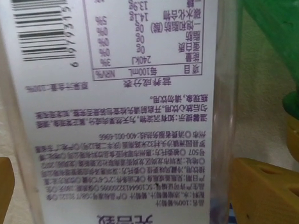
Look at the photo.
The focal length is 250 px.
Q: The white printed label at 107,55, left or right of the fingertips, and how much?
A: About 0.3 cm to the left.
Q: Vertically, in the tool's frame, how far is it from the tool tip's line to the white printed label at 107,55?
A: That's 5.0 cm up, gripper frame.
